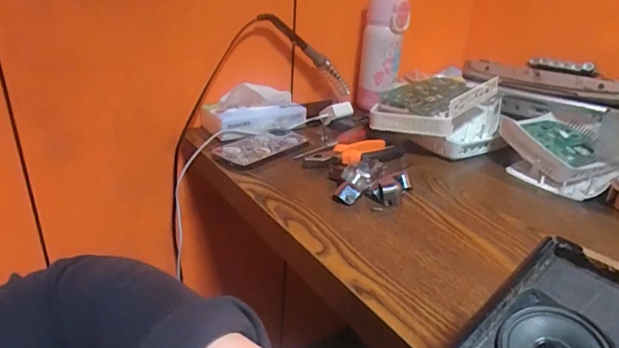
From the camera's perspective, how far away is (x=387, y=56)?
2.289ft

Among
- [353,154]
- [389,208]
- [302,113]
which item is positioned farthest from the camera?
[302,113]

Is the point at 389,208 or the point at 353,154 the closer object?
the point at 389,208

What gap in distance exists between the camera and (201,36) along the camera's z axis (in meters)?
0.618

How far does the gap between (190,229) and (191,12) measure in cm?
49.0

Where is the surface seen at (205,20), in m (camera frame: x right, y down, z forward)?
(-0.132, -0.194, 0.552)

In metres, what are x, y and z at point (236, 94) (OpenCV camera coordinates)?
(-0.107, -0.116, 0.637)

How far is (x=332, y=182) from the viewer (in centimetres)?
55.3

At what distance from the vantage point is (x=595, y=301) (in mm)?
230

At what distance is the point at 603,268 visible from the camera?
0.234 metres

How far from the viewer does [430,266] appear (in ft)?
1.345

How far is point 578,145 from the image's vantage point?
2.016ft

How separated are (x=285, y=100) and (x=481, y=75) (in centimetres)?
32.5

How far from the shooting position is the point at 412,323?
34.7cm

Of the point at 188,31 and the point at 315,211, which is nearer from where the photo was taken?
the point at 315,211

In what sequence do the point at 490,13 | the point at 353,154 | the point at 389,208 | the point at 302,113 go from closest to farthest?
1. the point at 389,208
2. the point at 353,154
3. the point at 302,113
4. the point at 490,13

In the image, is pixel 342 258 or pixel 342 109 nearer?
pixel 342 258

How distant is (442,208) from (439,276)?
0.403 ft

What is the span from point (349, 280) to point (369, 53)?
43.1 cm

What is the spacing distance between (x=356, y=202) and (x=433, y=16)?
21.90 inches

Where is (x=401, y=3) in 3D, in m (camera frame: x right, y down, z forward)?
(0.136, -0.253, 0.646)

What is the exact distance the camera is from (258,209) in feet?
2.703

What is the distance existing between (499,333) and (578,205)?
14.88 inches
